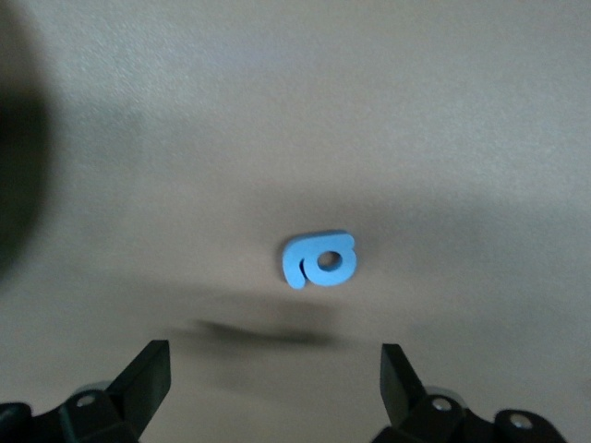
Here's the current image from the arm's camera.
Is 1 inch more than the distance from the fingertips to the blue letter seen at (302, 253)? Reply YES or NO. NO
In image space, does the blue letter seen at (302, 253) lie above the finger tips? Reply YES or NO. YES
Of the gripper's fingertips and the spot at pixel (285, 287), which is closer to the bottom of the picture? the gripper's fingertips
